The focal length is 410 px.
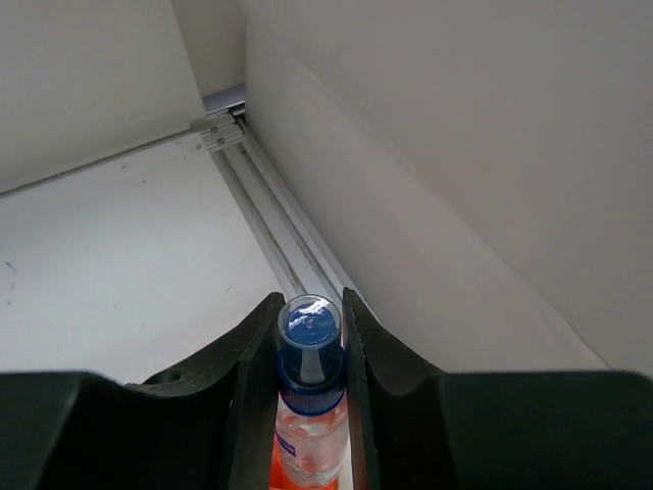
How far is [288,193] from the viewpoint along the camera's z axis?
0.536 metres

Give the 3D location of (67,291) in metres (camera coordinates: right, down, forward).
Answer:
(-0.279, 0.047, 0.428)

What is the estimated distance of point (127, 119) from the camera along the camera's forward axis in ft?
1.788

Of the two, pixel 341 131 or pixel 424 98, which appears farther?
pixel 341 131

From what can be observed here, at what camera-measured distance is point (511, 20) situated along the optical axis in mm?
206

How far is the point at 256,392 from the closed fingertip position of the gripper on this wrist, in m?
0.065

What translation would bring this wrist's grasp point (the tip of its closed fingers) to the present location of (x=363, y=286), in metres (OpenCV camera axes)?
(0.045, 0.024, 0.304)

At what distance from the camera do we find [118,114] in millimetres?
534

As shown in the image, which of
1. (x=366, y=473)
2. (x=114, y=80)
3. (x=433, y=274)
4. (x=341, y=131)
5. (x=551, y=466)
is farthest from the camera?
(x=114, y=80)

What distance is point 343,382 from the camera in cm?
12.1

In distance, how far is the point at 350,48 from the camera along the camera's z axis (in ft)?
1.109

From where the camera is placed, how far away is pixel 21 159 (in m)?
0.516

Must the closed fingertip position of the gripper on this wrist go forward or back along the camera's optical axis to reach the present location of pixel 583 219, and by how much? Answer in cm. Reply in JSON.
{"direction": "forward", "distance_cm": 6.0}

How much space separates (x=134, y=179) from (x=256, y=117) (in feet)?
0.640

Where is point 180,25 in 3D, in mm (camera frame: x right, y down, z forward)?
(-187, -280, 503)

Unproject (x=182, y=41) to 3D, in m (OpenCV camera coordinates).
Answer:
(-0.186, -0.262, 0.507)

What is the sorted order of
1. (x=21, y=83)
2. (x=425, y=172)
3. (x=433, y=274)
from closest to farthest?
(x=425, y=172)
(x=433, y=274)
(x=21, y=83)

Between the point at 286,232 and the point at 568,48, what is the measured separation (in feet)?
1.175

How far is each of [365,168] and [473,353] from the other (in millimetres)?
190

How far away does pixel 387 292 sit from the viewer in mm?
414

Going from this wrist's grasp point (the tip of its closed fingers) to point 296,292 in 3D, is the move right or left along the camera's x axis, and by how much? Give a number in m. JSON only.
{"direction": "left", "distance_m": 0.030}

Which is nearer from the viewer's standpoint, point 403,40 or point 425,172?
point 403,40

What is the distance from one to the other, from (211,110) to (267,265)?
0.305m

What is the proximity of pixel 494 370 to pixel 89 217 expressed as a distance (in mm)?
474

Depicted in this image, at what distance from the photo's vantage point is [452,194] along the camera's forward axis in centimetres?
29.4

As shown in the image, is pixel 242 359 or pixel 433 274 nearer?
pixel 242 359

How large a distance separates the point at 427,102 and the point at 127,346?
34.9cm
